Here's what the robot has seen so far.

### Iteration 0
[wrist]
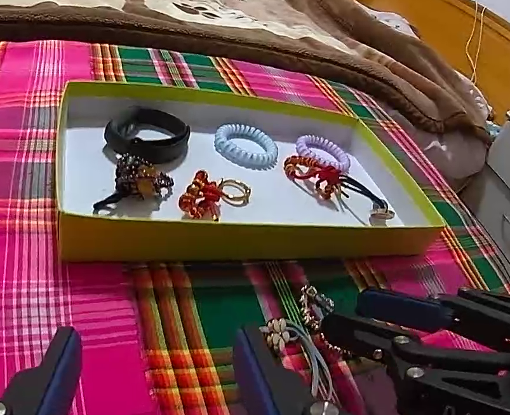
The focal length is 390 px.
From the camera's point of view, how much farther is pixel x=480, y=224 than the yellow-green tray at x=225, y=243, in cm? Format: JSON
{"estimate_cm": 20.1}
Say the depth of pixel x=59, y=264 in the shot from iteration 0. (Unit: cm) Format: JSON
{"estimate_cm": 17.8}
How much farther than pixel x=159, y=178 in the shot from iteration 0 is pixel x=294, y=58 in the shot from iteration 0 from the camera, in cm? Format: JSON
{"estimate_cm": 40.5}

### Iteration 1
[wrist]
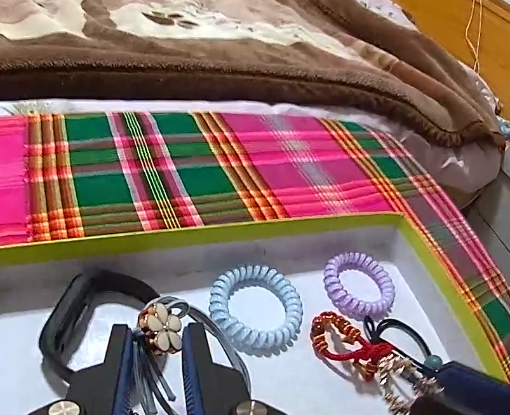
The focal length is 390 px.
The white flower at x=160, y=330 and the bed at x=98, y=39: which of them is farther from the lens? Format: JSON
{"estimate": "bed"}
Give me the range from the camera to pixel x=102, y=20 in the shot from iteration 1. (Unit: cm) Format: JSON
{"estimate_cm": 69.8}
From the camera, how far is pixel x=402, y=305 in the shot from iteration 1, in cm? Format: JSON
{"estimate_cm": 25.4}
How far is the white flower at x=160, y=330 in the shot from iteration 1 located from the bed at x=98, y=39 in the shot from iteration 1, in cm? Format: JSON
{"estimate_cm": 58.1}
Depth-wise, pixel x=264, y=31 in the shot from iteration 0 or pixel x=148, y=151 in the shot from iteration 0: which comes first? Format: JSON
{"estimate": "pixel x=148, y=151 in the shot from iteration 0"}
